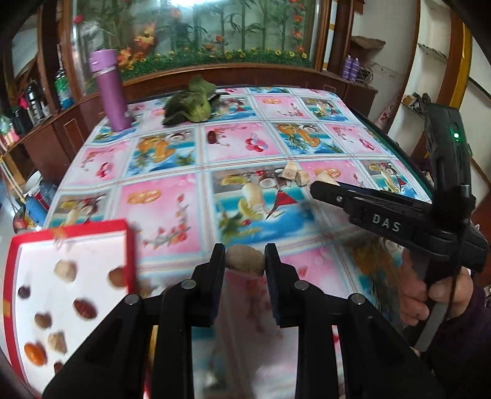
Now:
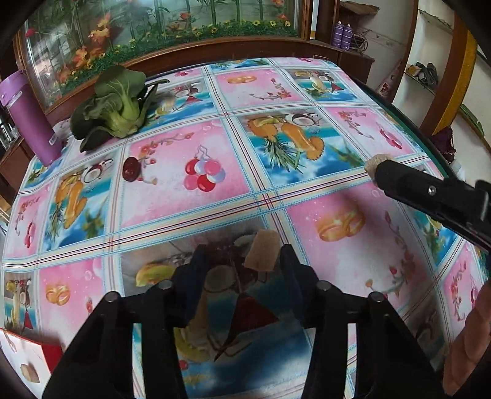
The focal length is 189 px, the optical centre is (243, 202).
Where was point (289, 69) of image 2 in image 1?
[303, 97]
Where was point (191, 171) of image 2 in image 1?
[249, 143]
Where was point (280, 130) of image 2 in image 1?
[295, 132]
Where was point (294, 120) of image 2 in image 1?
[303, 128]
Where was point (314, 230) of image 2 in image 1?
[313, 172]
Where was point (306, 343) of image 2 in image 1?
[312, 216]
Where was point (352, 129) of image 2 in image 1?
[339, 136]
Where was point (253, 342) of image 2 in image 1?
[286, 211]
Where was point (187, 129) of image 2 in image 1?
[242, 124]
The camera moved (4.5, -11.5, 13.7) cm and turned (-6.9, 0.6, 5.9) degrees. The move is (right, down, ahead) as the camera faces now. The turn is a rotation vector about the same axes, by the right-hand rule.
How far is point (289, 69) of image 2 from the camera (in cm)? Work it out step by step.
Same point in image 1: (303, 97)
Lens distortion: too large to triangulate
Estimated depth ~ 31.4 cm
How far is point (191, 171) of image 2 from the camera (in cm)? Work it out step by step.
Same point in image 1: (249, 143)
Lens distortion: small
With the camera's turn undone = (249, 143) rotated by (6.9, -0.6, -5.9) degrees = (240, 117)
Disparity in y = 117 - 171 = -54 px
Pixels from centre = 117 - 202 = -85 px
Depth = (focal length * move down - pixels from centre * move ahead) / disparity = (189 * (-11.5) - (-85) * 13.7) / (-54) = (-2173.5 - (-1164.5)) / (-54) = -1009 / (-54) = 18.7 cm
